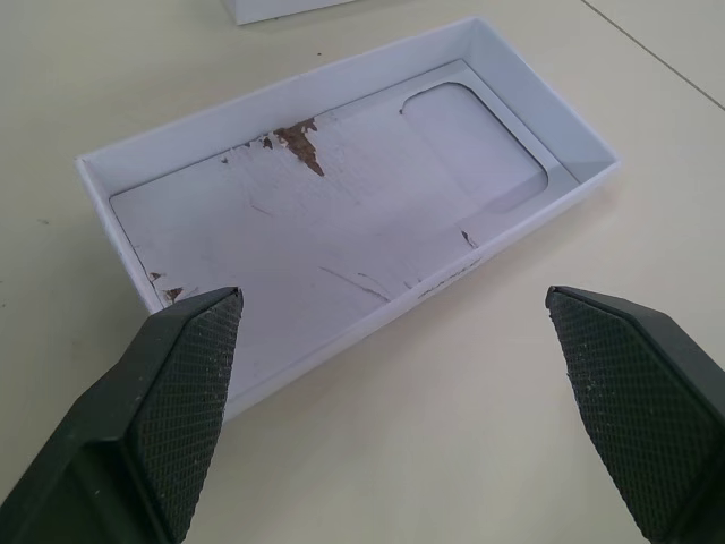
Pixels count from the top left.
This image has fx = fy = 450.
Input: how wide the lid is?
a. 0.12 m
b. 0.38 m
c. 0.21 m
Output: a.
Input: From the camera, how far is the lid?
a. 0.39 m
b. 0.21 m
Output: b.
